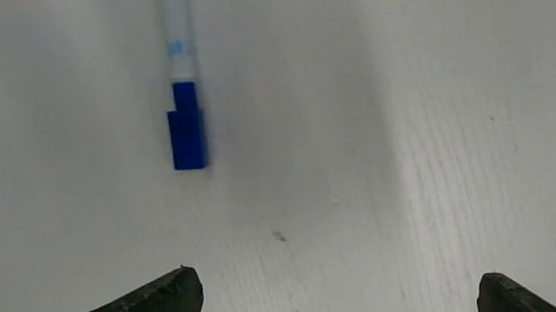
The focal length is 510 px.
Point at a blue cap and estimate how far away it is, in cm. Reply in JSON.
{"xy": [187, 130], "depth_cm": 19.8}
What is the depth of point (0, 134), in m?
0.205
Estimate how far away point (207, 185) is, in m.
0.216
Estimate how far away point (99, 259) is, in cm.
22.2
